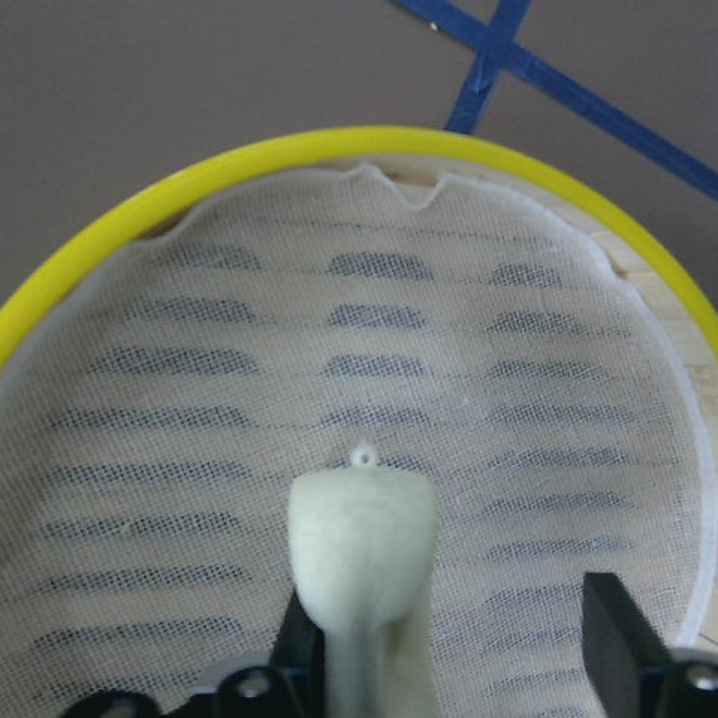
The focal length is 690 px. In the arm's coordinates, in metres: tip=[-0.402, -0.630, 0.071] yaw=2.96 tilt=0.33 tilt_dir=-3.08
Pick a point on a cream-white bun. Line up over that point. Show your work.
Cream-white bun: pixel (361, 555)
Going straight down, the gripper lands at: (374, 533)
Offset right in the image ≈ -0.026 m
Offset up in the image ≈ 0.020 m (measured parallel to the ground, though from here the point appears below the landing spot)
Image right, in the arm's axes = (cos(yaw), sin(yaw)) = (cos(2.96), sin(2.96)) = (-0.984, 0.181)
Image up, in the arm's axes = (-sin(yaw), cos(yaw)) = (-0.181, -0.984)
Move = offset right × image right + offset up × image up = -0.026 × (-0.984, 0.181) + 0.020 × (-0.181, -0.984) = (0.022, -0.024) m
New position = tip + move = (-0.402, -0.630) + (0.022, -0.024) = (-0.380, -0.654) m
Length of the move = √(0.022² + (-0.024)²) = 0.033 m
Already lined up (within 0.02 m)? 0.033 ≥ 0.02, so no
